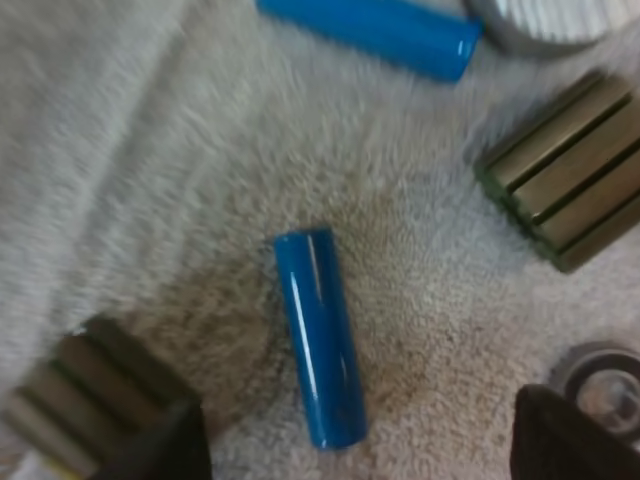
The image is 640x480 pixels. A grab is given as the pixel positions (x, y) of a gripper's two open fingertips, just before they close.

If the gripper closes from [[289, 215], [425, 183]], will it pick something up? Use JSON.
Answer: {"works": false, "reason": "finger_hits_object"}

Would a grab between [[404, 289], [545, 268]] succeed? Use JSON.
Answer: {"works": false, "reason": "misses"}

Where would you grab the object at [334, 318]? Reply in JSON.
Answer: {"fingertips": [[256, 346], [390, 321]]}

